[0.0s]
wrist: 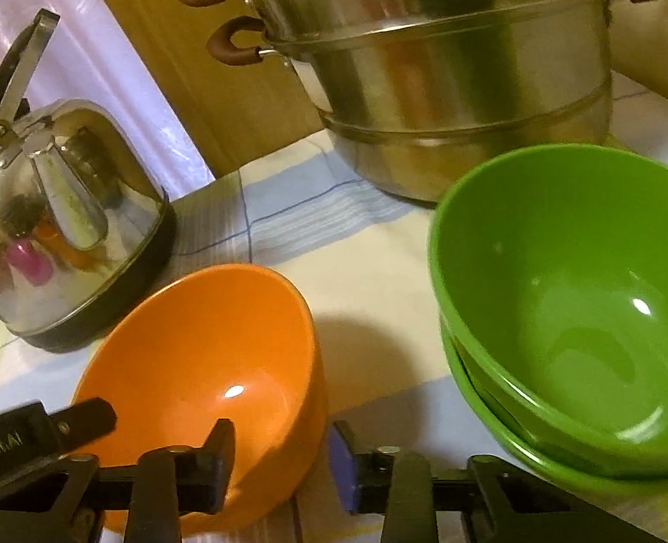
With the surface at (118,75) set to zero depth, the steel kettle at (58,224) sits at -0.837 metres.
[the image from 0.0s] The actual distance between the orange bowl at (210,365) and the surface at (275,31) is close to 0.234 metres.
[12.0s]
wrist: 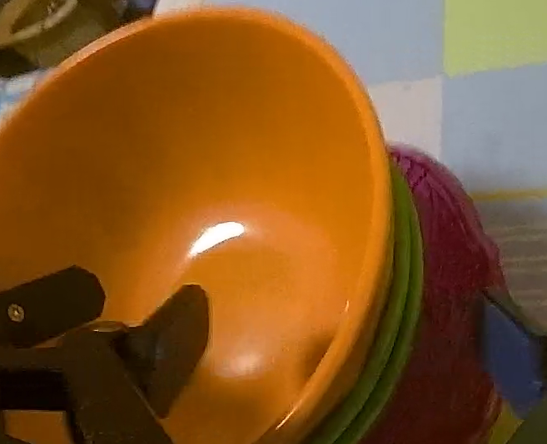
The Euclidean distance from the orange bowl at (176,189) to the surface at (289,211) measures 0.040 metres.
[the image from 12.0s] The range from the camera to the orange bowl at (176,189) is 0.202 metres.
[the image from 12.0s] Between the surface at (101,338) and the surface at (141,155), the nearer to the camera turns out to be the surface at (101,338).
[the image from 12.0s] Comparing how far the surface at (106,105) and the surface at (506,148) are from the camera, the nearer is the surface at (106,105).
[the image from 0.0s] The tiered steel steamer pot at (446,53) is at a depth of 0.228 metres.
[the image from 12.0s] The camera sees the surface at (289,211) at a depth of 0.185 metres.
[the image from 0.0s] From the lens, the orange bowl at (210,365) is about 0.248 metres away.
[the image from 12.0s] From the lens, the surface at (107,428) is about 0.072 metres away.
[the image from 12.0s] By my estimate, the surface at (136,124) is 0.208 metres from the camera.
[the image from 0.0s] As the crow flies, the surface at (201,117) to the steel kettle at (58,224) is 0.224 metres.
